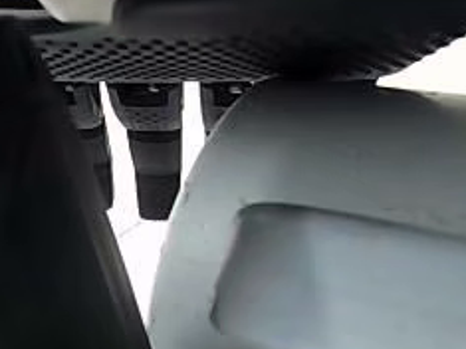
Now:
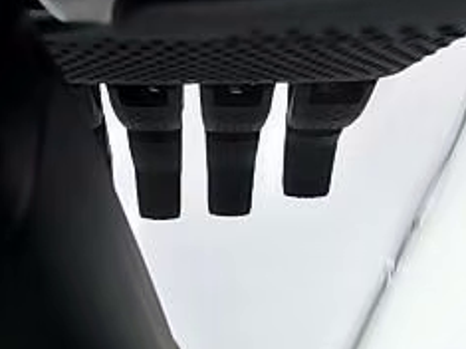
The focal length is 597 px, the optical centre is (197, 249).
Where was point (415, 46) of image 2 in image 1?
on the gripper
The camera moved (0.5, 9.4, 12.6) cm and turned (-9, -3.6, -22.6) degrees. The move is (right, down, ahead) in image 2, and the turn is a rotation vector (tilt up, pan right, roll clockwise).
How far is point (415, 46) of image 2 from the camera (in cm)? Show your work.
Same point in image 1: it moves with the camera, so can't triangulate
Estimated depth ≈ 7.0 cm
